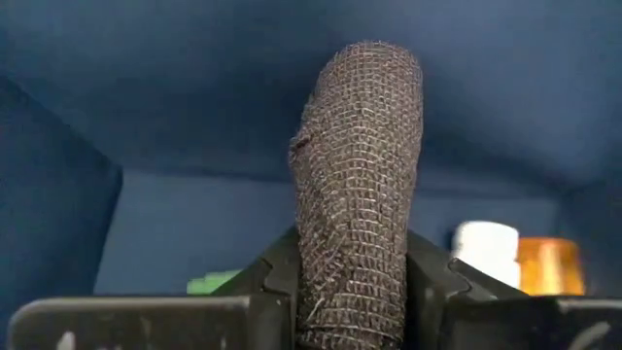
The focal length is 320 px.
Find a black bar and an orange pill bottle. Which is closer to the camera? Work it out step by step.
Black bar: at (360, 146), depth ≈ 7.6 cm
Orange pill bottle: at (547, 264), depth ≈ 20.0 cm
Comparison: 7.6 < 20.0
Closer to the camera: black bar
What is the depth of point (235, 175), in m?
0.233
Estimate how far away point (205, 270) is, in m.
0.216
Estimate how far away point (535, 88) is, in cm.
14.8
